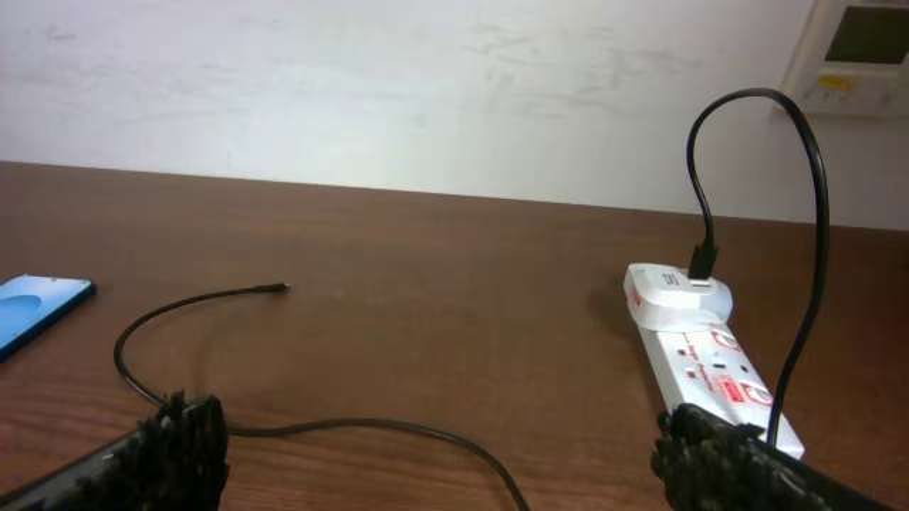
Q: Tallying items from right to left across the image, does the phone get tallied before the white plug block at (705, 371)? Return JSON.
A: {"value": "no"}
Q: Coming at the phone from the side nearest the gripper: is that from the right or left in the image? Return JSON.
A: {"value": "right"}
